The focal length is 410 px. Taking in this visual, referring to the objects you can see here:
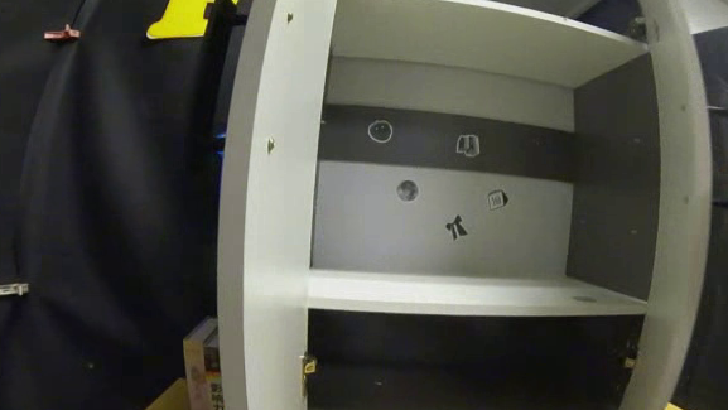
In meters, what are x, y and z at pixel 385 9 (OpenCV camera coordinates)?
(0.028, -0.331, 0.534)

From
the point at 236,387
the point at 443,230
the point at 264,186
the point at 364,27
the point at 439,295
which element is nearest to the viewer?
the point at 236,387

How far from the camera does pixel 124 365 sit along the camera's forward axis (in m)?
0.779

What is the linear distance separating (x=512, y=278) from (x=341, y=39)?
59.8 centimetres

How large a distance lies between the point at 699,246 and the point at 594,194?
1.107 ft

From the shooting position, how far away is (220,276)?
0.602 feet

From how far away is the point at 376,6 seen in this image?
20.86 inches

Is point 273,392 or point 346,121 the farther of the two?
point 346,121

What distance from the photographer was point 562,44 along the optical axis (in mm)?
566

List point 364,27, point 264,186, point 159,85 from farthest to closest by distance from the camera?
point 159,85
point 364,27
point 264,186

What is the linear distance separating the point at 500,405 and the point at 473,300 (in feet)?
0.761

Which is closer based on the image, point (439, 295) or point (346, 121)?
point (439, 295)

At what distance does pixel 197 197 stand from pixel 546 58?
0.784m

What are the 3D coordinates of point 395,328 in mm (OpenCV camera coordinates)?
(57, 254, 699)

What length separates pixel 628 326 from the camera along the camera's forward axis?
471 mm

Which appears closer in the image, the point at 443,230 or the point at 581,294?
the point at 581,294

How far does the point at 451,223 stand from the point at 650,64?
489mm

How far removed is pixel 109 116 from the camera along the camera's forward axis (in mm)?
803

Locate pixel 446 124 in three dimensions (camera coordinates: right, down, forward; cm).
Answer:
(15.3, -17.7, 74.4)

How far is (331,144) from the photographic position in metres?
0.737

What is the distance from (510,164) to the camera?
0.743 metres

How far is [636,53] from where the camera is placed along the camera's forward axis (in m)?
0.518

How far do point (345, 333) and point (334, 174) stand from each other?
331 mm
